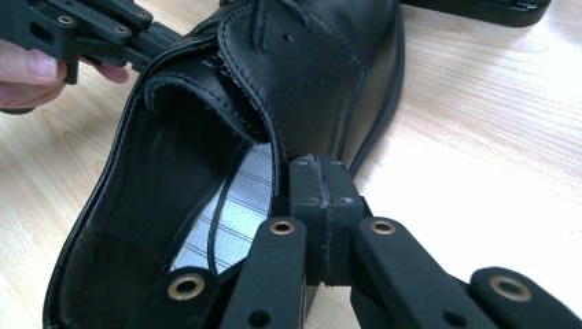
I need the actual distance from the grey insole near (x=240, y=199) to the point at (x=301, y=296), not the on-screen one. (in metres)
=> 0.142 m.
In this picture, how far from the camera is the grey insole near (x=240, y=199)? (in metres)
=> 0.192 m.
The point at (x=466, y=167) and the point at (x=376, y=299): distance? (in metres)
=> 0.127 m.
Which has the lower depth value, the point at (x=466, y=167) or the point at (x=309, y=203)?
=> The point at (x=309, y=203).
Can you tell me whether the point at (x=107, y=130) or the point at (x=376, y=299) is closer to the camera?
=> The point at (x=376, y=299).
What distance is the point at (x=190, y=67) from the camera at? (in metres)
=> 0.092 m.
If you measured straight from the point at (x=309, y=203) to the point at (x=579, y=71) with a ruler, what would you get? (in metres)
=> 0.188 m.
